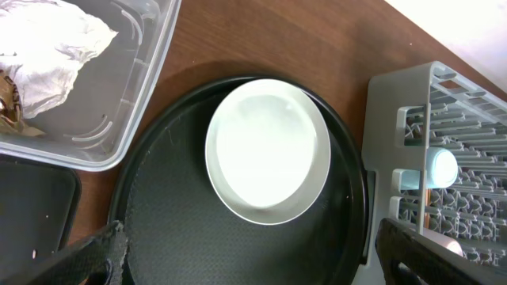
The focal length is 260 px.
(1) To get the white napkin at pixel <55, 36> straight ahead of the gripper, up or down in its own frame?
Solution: up
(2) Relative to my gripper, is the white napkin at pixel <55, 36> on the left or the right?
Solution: left
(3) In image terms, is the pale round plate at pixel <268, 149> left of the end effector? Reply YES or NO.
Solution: NO
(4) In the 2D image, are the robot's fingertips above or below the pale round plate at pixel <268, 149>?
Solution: below
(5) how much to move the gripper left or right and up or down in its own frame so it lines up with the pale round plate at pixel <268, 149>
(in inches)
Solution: 0.7 to the right, then 3.5 down
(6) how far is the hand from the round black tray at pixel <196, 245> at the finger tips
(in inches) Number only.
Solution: 9.2
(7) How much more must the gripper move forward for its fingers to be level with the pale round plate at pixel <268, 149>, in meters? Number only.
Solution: 0.242
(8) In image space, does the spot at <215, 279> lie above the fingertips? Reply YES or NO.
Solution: NO
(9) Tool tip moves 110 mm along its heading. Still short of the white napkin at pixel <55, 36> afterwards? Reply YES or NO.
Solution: YES
